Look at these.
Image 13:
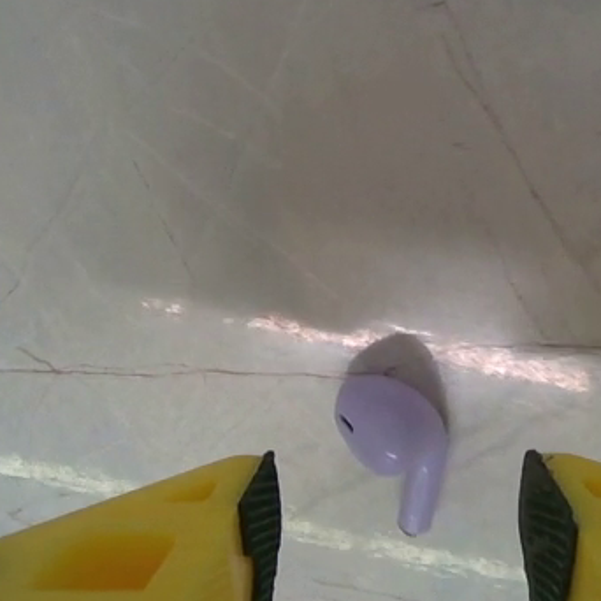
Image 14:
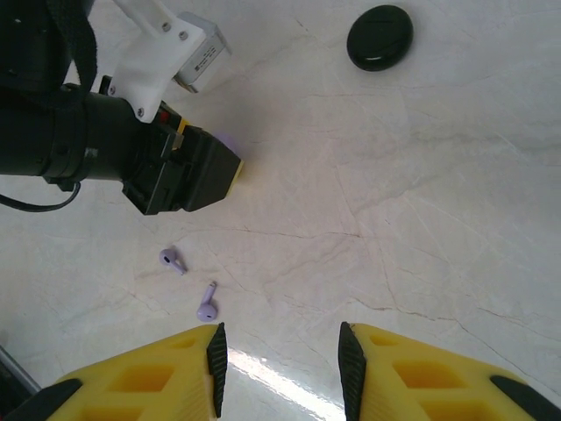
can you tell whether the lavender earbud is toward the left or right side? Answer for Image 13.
right

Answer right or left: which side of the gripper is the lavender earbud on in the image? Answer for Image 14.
left

